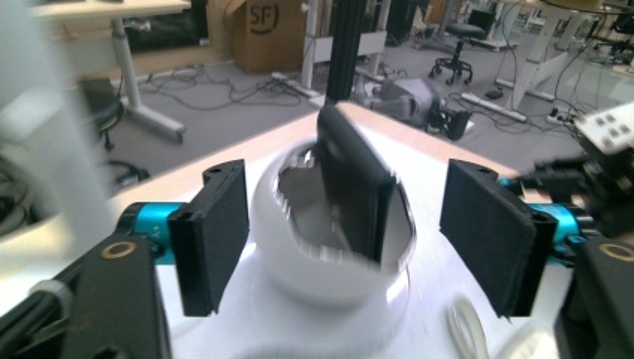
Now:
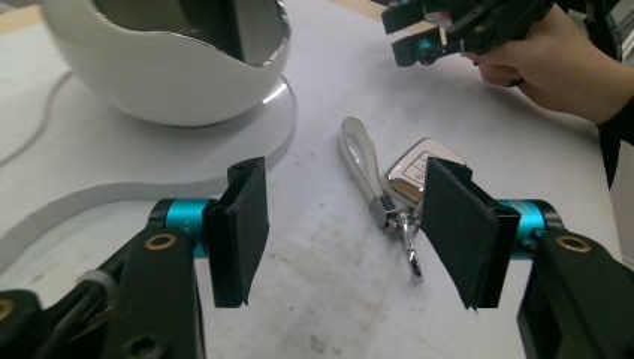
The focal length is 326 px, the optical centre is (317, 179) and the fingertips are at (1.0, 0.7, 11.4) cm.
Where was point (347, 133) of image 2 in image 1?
[457, 310]
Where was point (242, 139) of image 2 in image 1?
[367, 316]
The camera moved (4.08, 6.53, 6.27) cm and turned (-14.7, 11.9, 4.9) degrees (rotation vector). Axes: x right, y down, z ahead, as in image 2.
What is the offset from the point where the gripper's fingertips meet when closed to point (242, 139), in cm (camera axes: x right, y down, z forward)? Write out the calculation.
Same point in image 1: (367, 316)
Lens distortion: small
With the camera's turn undone = (367, 316) rotated by (14.7, -11.9, -4.9) degrees = (305, 223)
Shift in y = 223 - 139 = 84 px
Pixels from centre = 223 - 179 = 44 px
Depth = (focal length * move down - pixels from centre * move ahead) / shift = (326 * 6.53 - 44 * 6.27) / 84 = (2128.78 - 275.88) / 84 = 1852.9 / 84 = 22.1 cm
Right of the camera = (x - centre x) * depth / focal length = (242 - 317) * 22.1 / 326 = -5.1 cm
Down from the camera = (y - centre y) * depth / focal length = (139 - 179) * 22.1 / 326 = -2.7 cm
From the fingertips = (right, down, depth) - fingertips = (-5.1, -2.7, 22.1) - (1.0, 0.7, 11.4) = (-6.1, -3.4, 10.7) cm
Is that point where the fingertips would close? no
